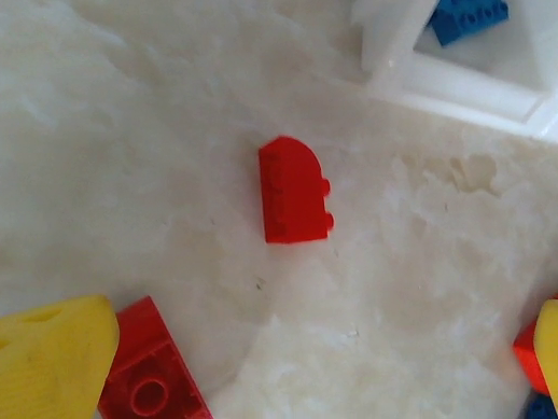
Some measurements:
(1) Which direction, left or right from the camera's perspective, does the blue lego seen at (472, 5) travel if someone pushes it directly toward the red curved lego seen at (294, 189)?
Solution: Left
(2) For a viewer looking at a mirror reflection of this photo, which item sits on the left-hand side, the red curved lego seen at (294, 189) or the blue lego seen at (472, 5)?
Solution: The blue lego
